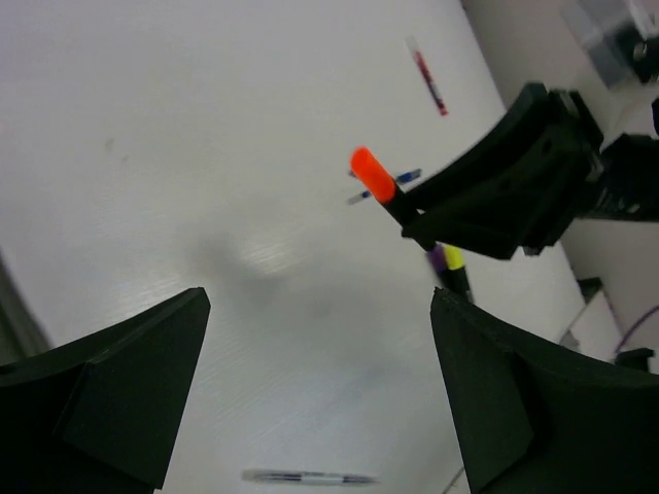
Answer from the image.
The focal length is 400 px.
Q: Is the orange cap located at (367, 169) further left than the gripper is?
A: No
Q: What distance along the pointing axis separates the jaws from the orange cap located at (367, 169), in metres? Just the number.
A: 0.129
